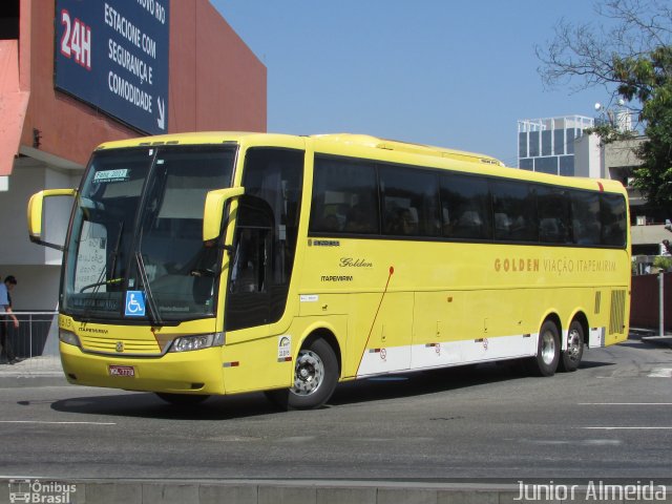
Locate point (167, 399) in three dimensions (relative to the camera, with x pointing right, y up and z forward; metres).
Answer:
(-2.33, -2.04, 12.45)

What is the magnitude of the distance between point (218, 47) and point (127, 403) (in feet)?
65.4

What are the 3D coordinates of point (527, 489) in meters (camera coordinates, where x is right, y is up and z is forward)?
(1.29, -1.60, 6.05)

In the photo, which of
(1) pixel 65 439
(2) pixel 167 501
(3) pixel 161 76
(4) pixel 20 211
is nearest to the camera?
(2) pixel 167 501

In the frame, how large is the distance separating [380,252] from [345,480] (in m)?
6.16

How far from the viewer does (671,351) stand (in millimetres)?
24500

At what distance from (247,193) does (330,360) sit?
2.71m

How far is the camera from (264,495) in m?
5.89

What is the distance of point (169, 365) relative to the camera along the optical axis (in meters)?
10.4

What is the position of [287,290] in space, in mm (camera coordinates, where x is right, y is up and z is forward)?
(-619, -486, 11406)

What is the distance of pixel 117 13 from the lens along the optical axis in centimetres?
2138

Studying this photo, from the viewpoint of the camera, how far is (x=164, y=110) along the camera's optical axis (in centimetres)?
2494

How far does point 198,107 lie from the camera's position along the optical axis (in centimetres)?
2820

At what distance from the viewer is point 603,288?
60.8ft

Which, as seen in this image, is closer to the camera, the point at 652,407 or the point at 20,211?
the point at 652,407

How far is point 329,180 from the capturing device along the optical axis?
12172 mm

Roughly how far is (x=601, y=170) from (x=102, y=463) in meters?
66.8

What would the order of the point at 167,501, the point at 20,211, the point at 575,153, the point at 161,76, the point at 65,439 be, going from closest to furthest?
the point at 167,501 < the point at 65,439 < the point at 20,211 < the point at 161,76 < the point at 575,153

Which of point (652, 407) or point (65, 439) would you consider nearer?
point (65, 439)

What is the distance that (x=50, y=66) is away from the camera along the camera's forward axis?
1820cm

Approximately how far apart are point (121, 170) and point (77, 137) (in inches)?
355

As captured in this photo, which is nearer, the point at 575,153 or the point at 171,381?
the point at 171,381

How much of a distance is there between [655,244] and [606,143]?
39028 mm
